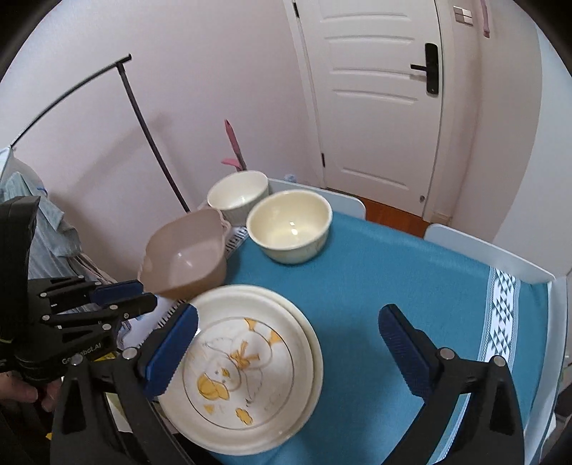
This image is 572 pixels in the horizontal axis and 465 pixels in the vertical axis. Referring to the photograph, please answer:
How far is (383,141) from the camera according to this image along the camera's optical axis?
3.983ft

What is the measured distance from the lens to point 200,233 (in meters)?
0.387

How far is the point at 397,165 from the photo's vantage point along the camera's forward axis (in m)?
1.274

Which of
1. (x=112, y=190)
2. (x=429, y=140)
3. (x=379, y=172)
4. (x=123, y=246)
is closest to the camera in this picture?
(x=112, y=190)

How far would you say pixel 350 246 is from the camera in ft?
1.108

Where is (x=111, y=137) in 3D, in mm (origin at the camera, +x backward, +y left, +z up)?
(-517, 604, 363)

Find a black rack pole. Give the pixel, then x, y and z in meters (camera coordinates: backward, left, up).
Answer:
[149,137], at (-0.499, 0.399, 0.308)

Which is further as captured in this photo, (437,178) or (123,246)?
(437,178)

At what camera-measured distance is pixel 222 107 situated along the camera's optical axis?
2.757ft

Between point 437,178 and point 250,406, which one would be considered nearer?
point 250,406

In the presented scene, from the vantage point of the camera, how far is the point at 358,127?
1.250m

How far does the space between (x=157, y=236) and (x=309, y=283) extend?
0.285 meters

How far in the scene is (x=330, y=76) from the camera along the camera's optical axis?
3.512 feet

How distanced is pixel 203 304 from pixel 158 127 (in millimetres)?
750

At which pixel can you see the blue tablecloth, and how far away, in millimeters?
(411, 279), 276 millimeters

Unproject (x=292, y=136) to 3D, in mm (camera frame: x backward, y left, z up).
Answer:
(-1311, -41, 690)

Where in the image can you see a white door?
(375, 89)

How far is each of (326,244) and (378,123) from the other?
1202mm

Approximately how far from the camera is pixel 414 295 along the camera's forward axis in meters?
0.260

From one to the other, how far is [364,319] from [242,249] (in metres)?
0.238
